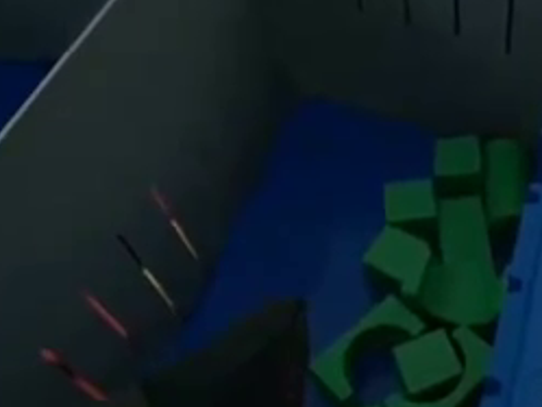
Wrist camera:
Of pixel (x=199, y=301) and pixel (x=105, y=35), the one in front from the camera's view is pixel (x=105, y=35).
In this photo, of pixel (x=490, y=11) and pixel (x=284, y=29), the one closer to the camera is pixel (x=490, y=11).
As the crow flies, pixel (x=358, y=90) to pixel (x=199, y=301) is 18 cm.
